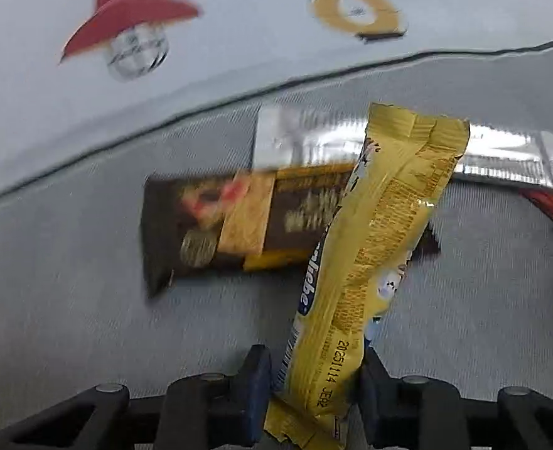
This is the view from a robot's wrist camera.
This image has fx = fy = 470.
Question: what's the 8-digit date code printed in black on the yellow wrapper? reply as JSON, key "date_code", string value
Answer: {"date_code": "20251114"}

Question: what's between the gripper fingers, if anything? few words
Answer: a yellow-wrapped snack bar

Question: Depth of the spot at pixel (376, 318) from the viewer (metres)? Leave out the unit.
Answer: 0.128

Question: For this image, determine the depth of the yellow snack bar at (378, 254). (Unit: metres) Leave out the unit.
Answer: 0.124

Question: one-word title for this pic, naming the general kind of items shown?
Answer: Snacks

